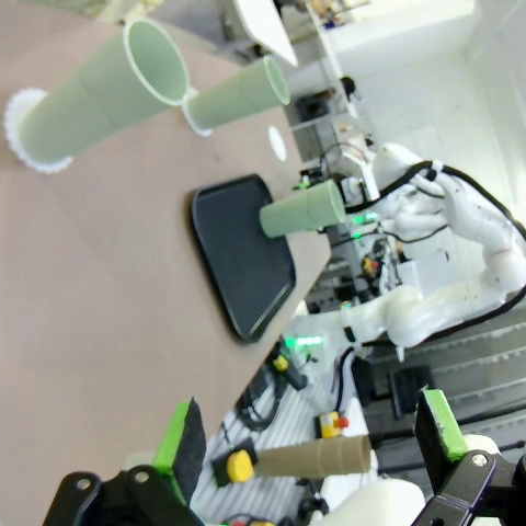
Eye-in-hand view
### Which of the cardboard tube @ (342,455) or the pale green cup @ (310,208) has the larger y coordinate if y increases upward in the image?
the pale green cup

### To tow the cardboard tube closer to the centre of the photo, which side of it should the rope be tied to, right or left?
left

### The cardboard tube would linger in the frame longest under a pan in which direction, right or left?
right

